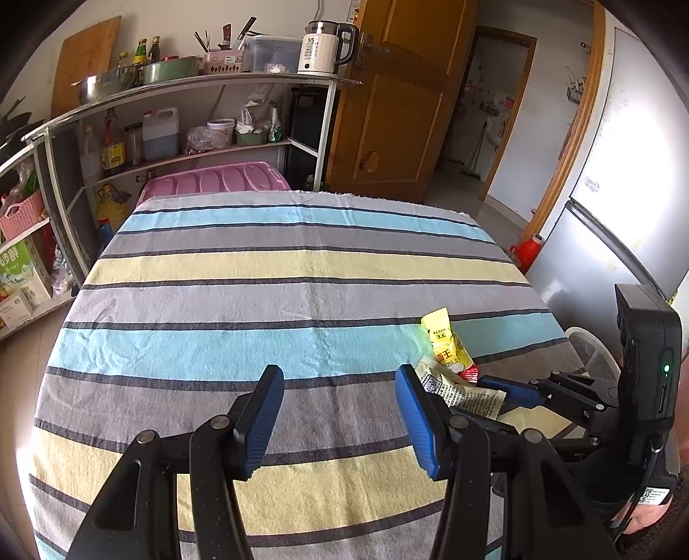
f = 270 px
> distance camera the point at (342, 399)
17.2 centimetres
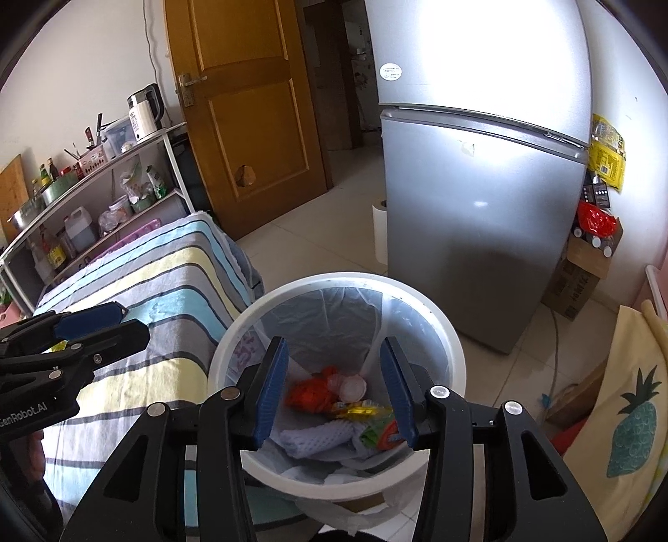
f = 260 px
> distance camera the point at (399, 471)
13.9 centimetres
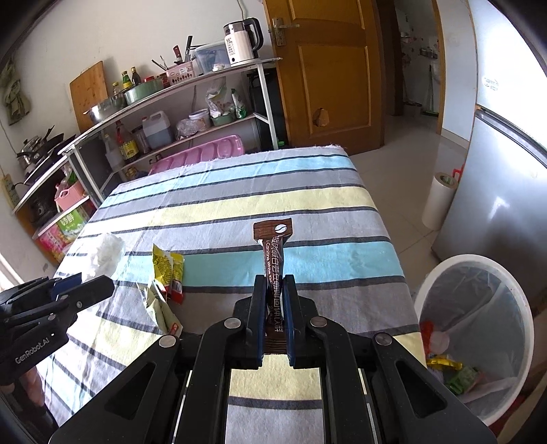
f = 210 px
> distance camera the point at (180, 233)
27.1 centimetres
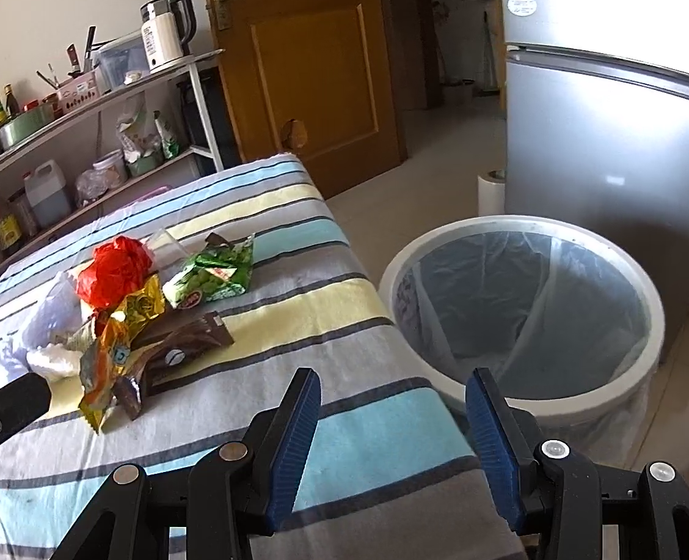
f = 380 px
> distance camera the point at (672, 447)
47.6 centimetres
